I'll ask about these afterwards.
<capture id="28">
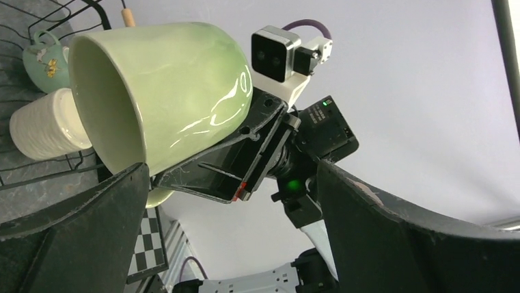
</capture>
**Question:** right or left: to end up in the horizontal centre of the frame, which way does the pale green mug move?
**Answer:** Right.

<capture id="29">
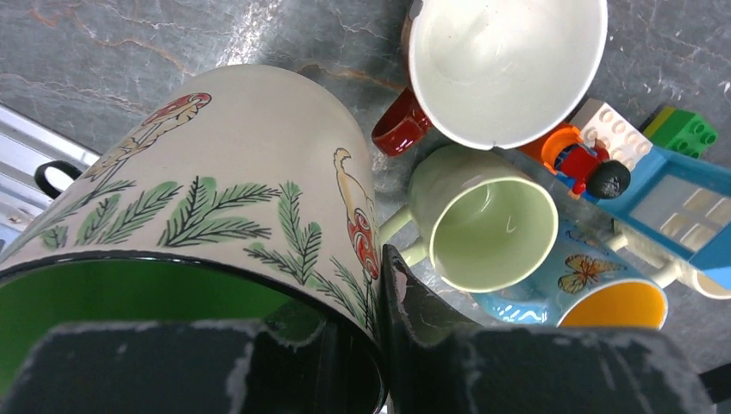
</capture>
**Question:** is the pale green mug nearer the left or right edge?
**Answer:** Right.

